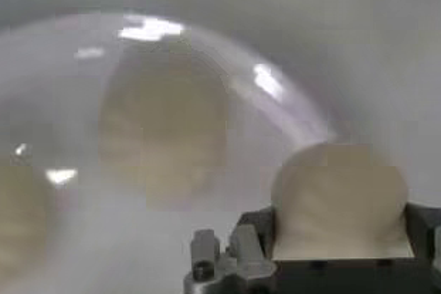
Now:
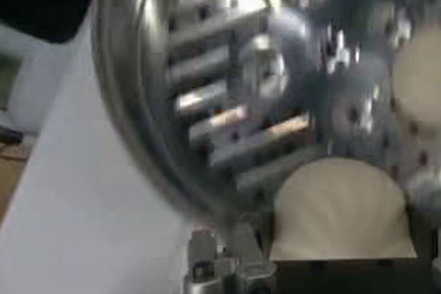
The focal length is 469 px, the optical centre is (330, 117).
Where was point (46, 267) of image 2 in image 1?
out of view
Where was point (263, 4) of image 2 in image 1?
out of view
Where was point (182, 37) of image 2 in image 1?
out of view
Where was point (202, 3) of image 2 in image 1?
out of view
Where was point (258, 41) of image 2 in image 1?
out of view
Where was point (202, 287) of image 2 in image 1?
on the gripper
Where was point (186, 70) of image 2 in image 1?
out of view
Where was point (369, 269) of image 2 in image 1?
on the gripper
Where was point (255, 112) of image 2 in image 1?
out of view
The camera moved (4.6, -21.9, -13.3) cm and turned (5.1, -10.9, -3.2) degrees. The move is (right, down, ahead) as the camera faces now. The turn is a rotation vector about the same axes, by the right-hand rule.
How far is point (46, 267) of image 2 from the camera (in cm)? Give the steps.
In image 1: out of view, so can't triangulate
Estimated depth ~ 46.2 cm
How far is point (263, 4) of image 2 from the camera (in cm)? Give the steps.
In image 1: out of view, so can't triangulate
Estimated depth ~ 35.7 cm
